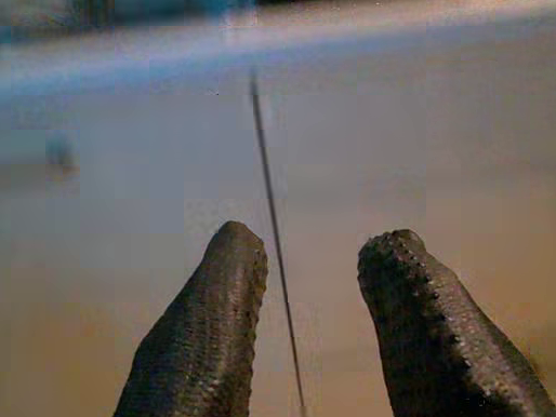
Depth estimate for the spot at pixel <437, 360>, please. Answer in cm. It's roughly 6.4 cm from the lens.
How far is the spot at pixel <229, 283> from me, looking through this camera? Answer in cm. Around 7.5 cm.
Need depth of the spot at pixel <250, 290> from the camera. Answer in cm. It's 7.8 cm away.
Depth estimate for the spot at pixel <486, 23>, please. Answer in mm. The depth is 332 mm.
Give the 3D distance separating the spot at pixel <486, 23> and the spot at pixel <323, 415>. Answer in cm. I get 50.0 cm.
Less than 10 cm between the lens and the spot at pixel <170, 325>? Yes
